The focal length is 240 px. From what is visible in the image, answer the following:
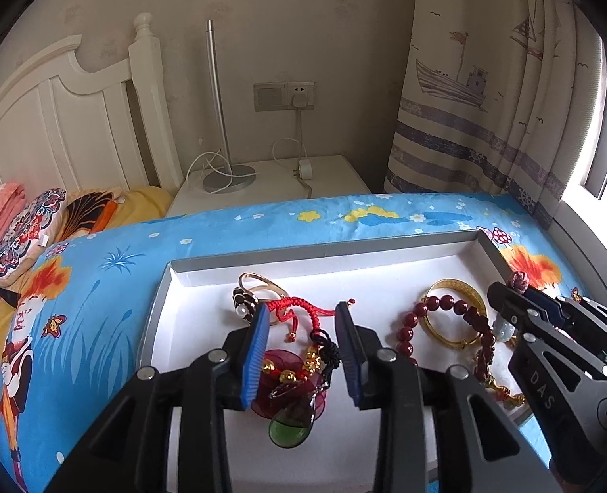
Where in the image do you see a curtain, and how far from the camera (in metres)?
(482, 108), 0.356 metres

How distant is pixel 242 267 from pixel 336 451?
14.6 centimetres

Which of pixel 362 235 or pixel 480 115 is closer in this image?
pixel 362 235

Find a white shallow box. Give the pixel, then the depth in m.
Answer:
(208, 306), 0.175 m

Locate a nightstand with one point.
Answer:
[272, 184]

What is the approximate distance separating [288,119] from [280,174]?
0.186m

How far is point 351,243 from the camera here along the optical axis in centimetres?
18.8

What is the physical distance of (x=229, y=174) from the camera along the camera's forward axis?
623mm

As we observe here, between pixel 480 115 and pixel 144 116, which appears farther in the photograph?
pixel 144 116

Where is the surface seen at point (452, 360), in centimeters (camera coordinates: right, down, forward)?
(10.5, 8.0, 13.6)

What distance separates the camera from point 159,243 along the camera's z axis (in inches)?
8.78

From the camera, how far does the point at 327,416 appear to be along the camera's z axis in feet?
0.387

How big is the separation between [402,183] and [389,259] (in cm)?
37.9

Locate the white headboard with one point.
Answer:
(66, 120)

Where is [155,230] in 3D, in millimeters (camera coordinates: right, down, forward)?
(-170, -19, 243)

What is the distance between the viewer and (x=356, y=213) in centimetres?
25.5

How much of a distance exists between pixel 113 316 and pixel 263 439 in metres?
0.163

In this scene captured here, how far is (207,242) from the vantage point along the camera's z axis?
0.737 ft

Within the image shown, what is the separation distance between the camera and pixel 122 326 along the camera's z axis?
15.6cm

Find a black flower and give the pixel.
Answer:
(256, 295)

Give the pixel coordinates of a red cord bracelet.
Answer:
(295,302)

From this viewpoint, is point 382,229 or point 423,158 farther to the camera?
point 423,158

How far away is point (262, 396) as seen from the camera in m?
0.111
